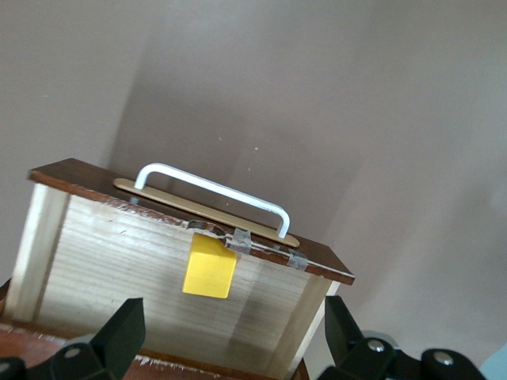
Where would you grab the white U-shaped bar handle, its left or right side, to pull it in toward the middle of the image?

right

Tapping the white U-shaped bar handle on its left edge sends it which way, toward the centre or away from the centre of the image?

toward the centre

